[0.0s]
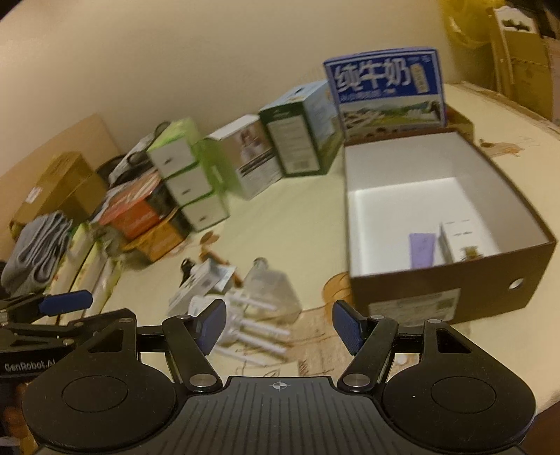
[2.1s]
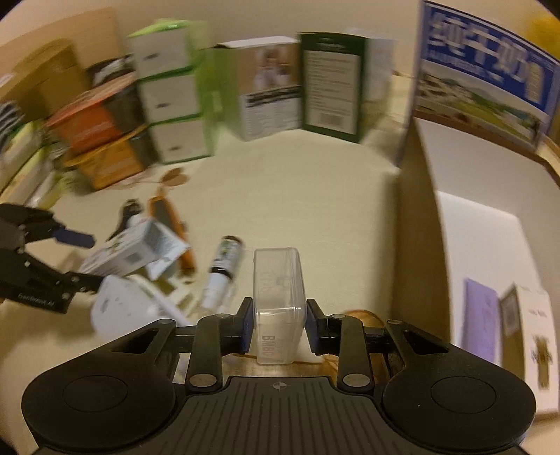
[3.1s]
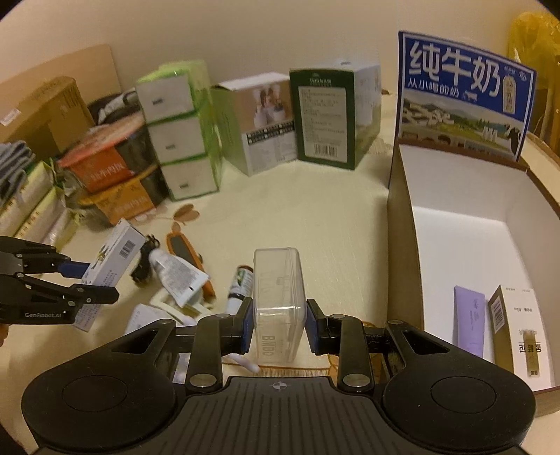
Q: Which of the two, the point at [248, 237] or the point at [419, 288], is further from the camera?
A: point at [248, 237]
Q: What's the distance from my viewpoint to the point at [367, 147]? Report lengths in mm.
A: 550
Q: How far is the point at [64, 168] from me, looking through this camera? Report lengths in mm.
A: 344
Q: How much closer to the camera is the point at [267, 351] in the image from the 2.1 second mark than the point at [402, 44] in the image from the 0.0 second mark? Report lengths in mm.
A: 764
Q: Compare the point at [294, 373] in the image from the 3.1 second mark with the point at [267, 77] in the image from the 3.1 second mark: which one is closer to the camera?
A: point at [294, 373] in the image from the 3.1 second mark
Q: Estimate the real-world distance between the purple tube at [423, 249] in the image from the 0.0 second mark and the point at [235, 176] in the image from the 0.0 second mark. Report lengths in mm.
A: 479
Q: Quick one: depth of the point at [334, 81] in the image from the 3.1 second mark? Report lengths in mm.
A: 391
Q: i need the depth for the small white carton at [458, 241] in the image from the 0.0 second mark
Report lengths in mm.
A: 307
